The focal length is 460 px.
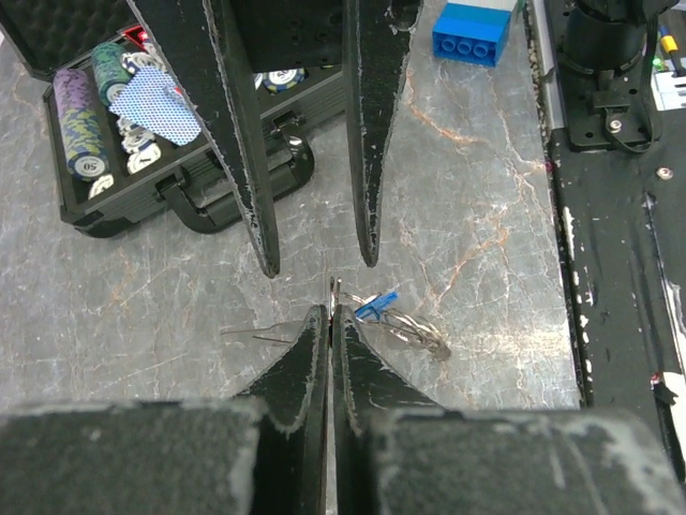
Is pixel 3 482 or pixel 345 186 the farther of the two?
pixel 345 186

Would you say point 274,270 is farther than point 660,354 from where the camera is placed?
No

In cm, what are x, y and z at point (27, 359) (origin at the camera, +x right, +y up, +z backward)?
(-30.6, -9.9, -44.2)

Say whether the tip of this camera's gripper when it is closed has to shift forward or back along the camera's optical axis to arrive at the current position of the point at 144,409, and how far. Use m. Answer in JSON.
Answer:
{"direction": "back", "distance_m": 0.115}

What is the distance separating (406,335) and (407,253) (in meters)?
0.07

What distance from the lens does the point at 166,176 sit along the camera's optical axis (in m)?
0.41

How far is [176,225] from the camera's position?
0.46 metres

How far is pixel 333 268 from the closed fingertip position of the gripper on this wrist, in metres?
0.26

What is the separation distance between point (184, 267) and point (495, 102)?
331 millimetres

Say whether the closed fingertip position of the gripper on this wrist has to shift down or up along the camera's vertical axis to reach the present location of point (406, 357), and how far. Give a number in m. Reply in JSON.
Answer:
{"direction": "down", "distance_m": 0.059}

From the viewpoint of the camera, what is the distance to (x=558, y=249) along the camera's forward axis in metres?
0.38

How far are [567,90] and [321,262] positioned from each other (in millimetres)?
265

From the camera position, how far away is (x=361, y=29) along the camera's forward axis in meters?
0.11

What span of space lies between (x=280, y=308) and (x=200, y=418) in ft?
1.22

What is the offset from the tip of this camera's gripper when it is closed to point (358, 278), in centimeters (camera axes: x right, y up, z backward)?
(1.7, 0.1, -24.8)

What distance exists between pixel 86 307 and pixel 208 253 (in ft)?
0.44

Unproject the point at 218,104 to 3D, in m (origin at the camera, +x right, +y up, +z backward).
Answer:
(-0.033, 0.041, -0.123)

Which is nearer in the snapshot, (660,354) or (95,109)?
(660,354)

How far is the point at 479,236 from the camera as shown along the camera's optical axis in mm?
387

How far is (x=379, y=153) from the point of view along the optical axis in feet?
0.44

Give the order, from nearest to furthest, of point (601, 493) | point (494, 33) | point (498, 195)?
point (601, 493)
point (498, 195)
point (494, 33)

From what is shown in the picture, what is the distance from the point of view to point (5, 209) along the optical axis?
526mm

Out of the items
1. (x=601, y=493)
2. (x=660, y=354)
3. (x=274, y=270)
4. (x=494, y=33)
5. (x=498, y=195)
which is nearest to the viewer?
(x=601, y=493)

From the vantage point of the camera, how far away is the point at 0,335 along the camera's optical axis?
460 millimetres

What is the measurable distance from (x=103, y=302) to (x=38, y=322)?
0.07 m

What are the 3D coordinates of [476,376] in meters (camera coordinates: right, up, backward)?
(0.100, -0.088, -0.346)

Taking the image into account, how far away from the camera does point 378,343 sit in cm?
37.2
